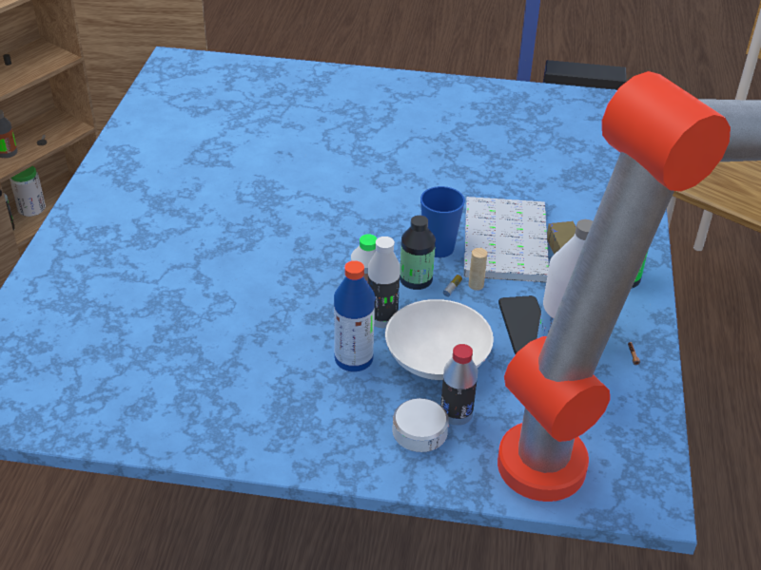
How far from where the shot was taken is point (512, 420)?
164.3 cm

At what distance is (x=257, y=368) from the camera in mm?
1717

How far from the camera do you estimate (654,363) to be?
1745 millimetres

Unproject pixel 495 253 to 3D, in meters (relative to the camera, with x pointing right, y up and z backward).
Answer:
(0.210, 0.058, -1.926)

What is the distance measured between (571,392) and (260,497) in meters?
1.328

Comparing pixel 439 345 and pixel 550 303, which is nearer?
pixel 550 303

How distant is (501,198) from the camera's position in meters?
2.083

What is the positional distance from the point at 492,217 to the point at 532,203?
9.3 cm

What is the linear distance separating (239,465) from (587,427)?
51.3cm

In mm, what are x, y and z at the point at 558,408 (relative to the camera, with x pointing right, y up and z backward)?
(236, -165, -1393)

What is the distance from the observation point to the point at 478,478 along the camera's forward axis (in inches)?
61.27

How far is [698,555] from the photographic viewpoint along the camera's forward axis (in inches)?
96.33

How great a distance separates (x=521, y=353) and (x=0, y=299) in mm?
938

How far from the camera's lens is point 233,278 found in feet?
6.177

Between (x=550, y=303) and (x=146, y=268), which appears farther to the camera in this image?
(x=146, y=268)

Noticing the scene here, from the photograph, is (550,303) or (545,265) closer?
(550,303)

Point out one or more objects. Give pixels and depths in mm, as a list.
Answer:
- can [420,425]: 1586 mm
- bottle [354,320]: 1639 mm

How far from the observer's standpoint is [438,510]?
1.519 meters
